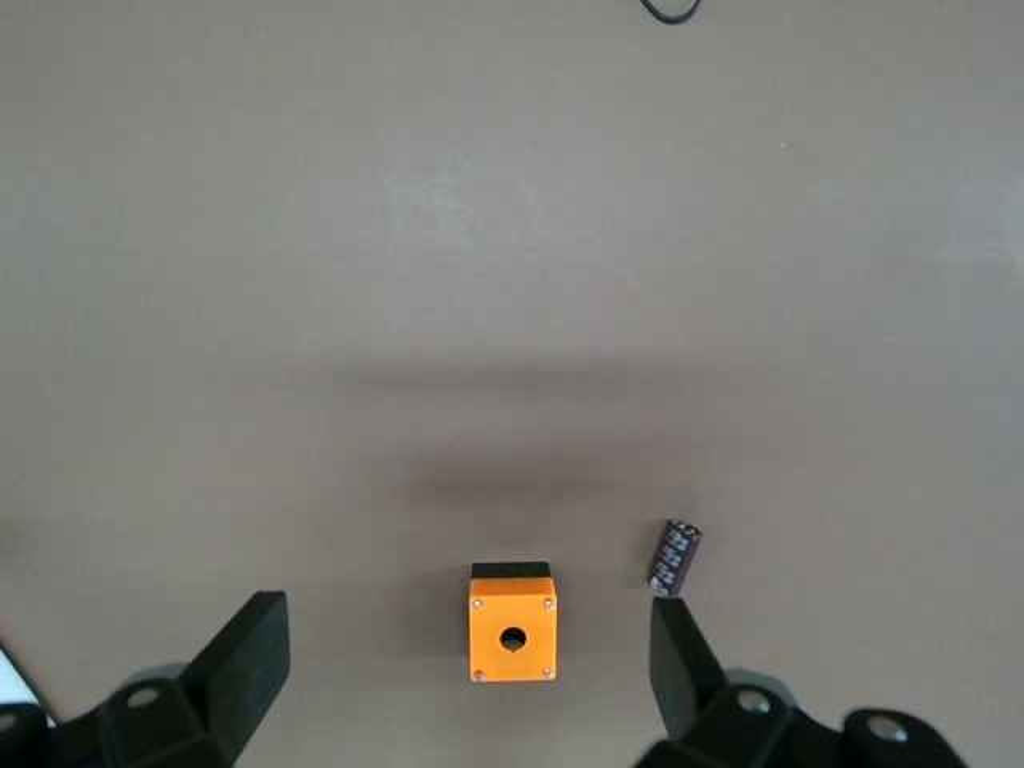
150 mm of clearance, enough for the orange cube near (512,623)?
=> Yes.
